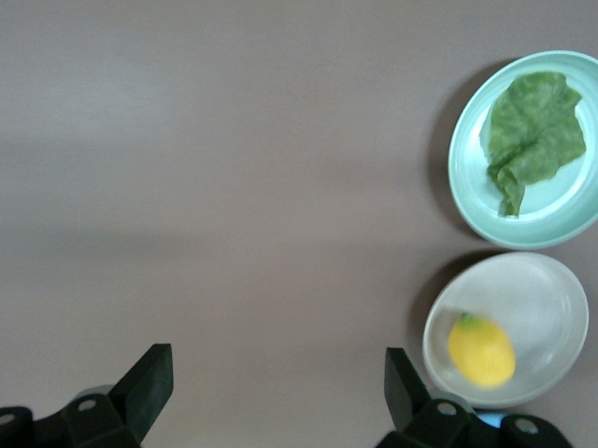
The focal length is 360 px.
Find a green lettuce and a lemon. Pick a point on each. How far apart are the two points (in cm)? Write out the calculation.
Green lettuce: pixel (536, 135), depth: about 37.5 cm
Lemon: pixel (480, 347), depth: about 38.9 cm
Offset across the image: about 23.2 cm
Depth offset = 38.9 - 37.5 = 1.4 cm
Total distance = sqrt(offset across the image^2 + depth offset^2) = sqrt(23.2^2 + 1.4^2) = 23.2 cm
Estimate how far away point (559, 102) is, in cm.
36.9
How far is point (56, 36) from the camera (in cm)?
34.0
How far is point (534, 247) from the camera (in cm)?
40.1
